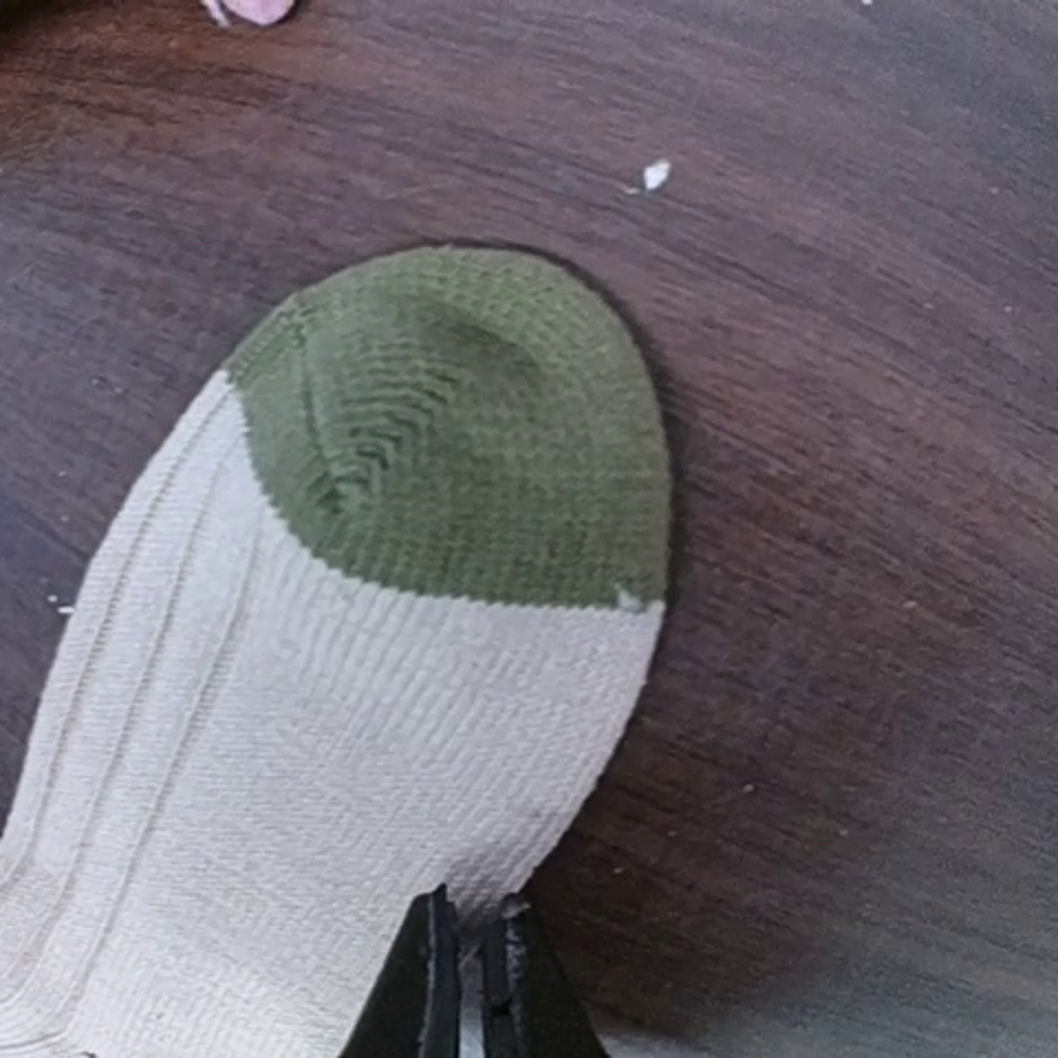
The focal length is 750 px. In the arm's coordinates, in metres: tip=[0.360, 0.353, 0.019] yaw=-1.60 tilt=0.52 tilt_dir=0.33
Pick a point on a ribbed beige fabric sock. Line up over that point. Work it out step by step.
Ribbed beige fabric sock: pixel (351, 662)
Where the gripper would land: (475, 915)
Offset right in the image: about -0.016 m
Offset up in the image: about 0.037 m
Image right, in the arm's axes = (cos(yaw), sin(yaw)) = (cos(-1.60), sin(-1.60)) = (-0.029, -1.000)
Image up, in the arm's axes = (-sin(yaw), cos(yaw)) = (1.000, -0.029)
Move = offset right * image right + offset up * image up = -0.016 * (-0.029, -1.000) + 0.037 * (1.000, -0.029) = (0.037, 0.015) m
New position = tip + move = (0.360, 0.353) + (0.037, 0.015) = (0.397, 0.368) m
Distance to move = sqrt(0.037^2 + 0.015^2) = 0.040 m
Lined up to begin with (within 0.02 m)? 0.040 >= 0.02, so no
